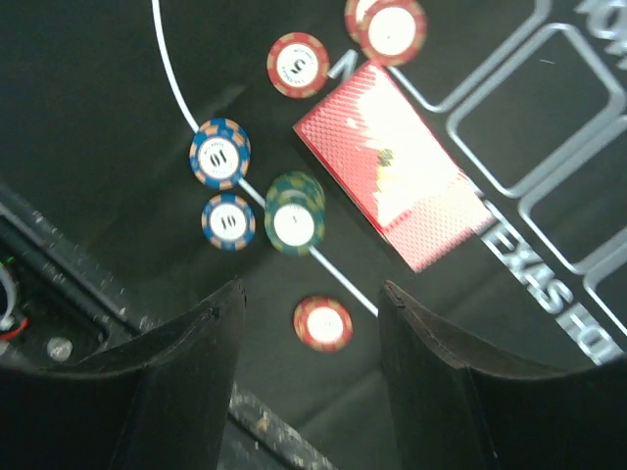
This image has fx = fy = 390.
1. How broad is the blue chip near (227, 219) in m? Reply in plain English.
In reality, the blue chip near (227, 219) is 0.039 m wide.
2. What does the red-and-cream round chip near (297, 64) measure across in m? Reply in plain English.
In reality, the red-and-cream round chip near (297, 64) is 0.040 m wide.
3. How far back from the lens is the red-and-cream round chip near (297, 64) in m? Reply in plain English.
The z-distance from the camera to the red-and-cream round chip near (297, 64) is 0.249 m.
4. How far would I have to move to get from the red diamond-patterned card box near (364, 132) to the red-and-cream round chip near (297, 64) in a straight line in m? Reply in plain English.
The 3D distance between the red diamond-patterned card box near (364, 132) and the red-and-cream round chip near (297, 64) comes to 0.064 m.
